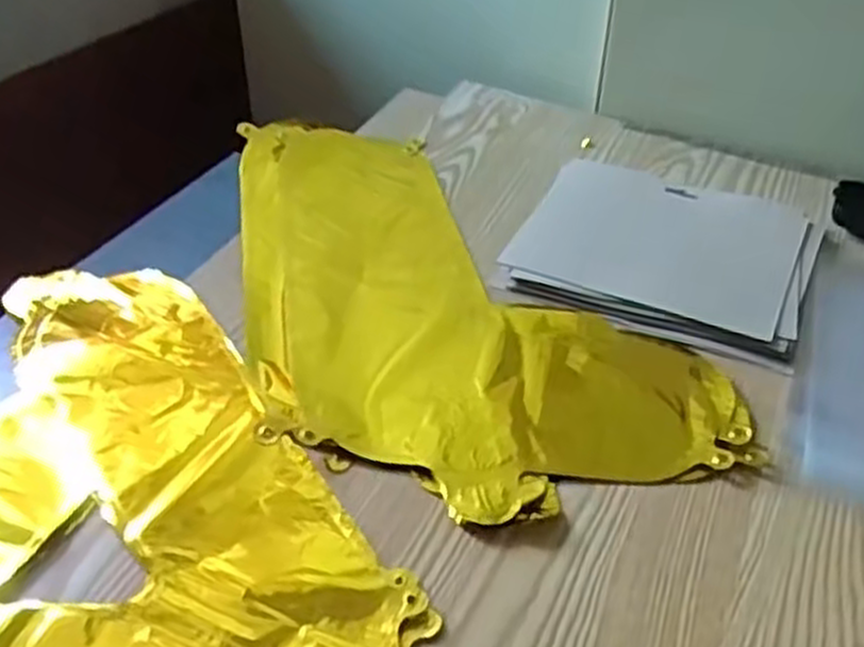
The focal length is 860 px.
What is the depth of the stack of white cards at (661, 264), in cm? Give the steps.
Opposite edges: (498, 256), (798, 338)
Physical span ≈ 23.0 cm
Span in pixels = √((798 − 498)² + (338 − 256)²) = 311 px
Depth = focal length × physical span ÷ span in pixels = 860 × 23.0 ÷ 311 = 63.6 cm
